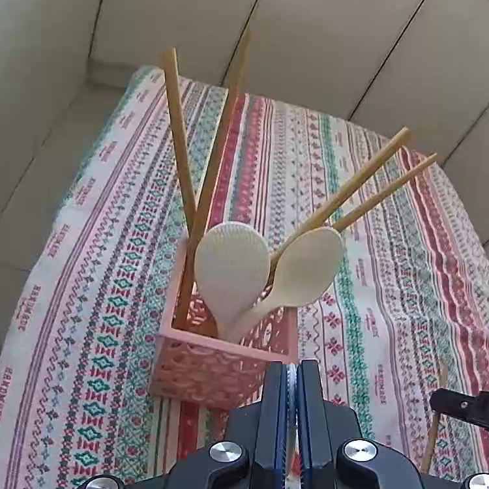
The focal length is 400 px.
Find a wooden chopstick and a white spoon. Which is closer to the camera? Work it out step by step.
Wooden chopstick: at (169, 62), depth ~ 19.5 cm
White spoon: at (231, 260), depth ~ 23.7 cm
Comparison: 19.5 < 23.7
Answer: wooden chopstick
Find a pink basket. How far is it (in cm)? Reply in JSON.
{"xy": [199, 369], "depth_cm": 23.6}
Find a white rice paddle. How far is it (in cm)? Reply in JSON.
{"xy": [304, 272], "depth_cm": 23.4}
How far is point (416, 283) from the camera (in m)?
0.50
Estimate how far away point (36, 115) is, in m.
0.69
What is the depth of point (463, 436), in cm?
36.8
